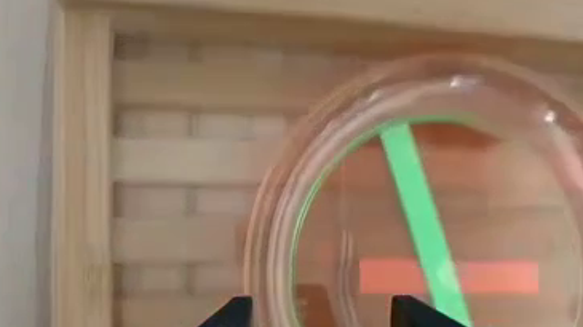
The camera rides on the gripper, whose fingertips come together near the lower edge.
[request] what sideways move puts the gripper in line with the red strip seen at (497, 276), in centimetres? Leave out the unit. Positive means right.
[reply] +7
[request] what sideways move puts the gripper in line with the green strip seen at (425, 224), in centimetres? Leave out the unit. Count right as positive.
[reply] +4
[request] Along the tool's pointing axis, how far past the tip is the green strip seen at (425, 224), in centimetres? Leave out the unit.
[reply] 9
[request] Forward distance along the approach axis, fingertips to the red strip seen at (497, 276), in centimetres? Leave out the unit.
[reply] 8
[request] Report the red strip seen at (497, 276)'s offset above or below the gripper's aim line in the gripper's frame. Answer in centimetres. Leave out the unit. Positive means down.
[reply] +3
